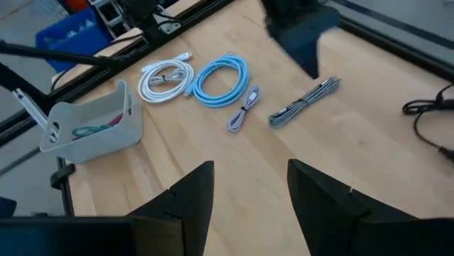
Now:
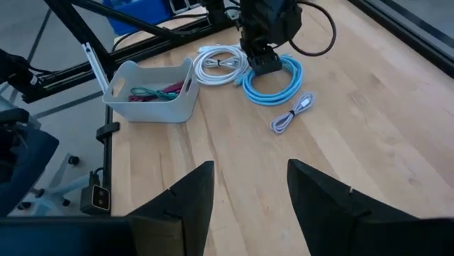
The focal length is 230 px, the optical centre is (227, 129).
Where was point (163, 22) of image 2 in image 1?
[100, 51]
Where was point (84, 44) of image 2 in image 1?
[15, 91]
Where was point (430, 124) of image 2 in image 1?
[366, 89]
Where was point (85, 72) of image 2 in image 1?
[23, 121]
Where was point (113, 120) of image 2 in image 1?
[67, 163]
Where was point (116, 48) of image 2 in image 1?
[55, 87]
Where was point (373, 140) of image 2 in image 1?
[322, 115]
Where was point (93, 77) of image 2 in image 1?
[35, 124]
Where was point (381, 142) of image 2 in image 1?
[329, 116]
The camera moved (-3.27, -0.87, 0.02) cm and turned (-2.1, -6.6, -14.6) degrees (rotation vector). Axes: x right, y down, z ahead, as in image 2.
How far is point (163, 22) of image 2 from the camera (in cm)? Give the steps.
Match in image 1: (100, 51)
Lens distortion: small
Corrected for the turn = (100, 51) rotated by (2.1, 6.6, 14.6) degrees = (154, 20)
Disparity in x = 154 - 163 = -9 px, too small to triangulate
Depth by eye ~ 79.5 cm
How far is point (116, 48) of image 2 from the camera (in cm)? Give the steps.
Match in image 1: (55, 87)
Lens distortion: small
Corrected for the turn = (55, 87) rotated by (2.1, 6.6, 14.6) degrees = (107, 45)
Disparity in x = 107 - 116 = -9 px, too small to triangulate
Depth by eye ~ 75.0 cm
